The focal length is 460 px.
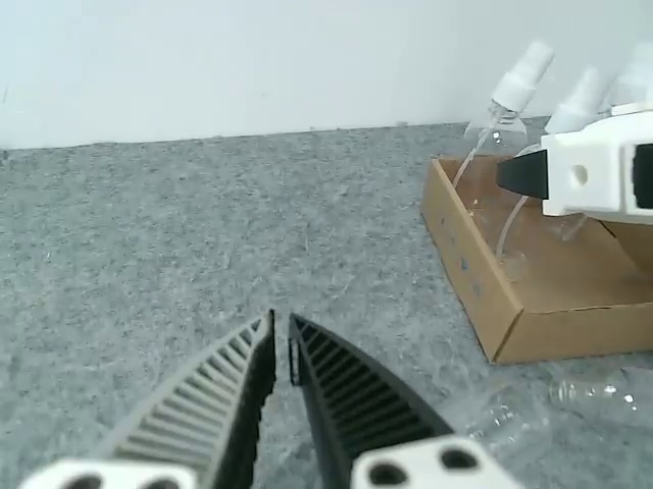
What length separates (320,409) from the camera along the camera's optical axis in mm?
93

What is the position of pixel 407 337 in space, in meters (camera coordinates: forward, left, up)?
(0.337, -0.060, -0.065)

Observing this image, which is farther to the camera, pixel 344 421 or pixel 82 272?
pixel 82 272

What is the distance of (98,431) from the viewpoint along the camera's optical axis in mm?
276

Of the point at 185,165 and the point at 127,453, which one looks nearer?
the point at 127,453

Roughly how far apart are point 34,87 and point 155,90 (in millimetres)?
134

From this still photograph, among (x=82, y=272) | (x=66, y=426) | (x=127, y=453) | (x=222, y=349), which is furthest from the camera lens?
(x=82, y=272)

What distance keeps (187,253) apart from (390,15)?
366mm

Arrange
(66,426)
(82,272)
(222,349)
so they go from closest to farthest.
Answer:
(222,349) < (66,426) < (82,272)

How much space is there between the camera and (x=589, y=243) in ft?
1.350

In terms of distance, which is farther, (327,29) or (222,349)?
(327,29)

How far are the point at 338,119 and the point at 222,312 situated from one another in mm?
346

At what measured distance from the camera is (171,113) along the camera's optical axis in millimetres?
569

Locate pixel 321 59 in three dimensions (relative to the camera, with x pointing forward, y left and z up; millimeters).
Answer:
(560, 5, 230)

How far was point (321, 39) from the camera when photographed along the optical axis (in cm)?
54.4

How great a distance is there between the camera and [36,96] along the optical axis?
53.7 cm

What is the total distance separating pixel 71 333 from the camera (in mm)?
339

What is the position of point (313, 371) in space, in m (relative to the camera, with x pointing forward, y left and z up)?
(0.106, 0.003, -0.028)

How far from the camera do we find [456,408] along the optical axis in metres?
0.277

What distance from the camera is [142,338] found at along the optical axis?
33.5 centimetres

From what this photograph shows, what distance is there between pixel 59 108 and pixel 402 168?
411 millimetres

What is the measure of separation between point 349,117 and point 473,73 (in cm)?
16.8

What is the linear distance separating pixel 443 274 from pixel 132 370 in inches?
9.89
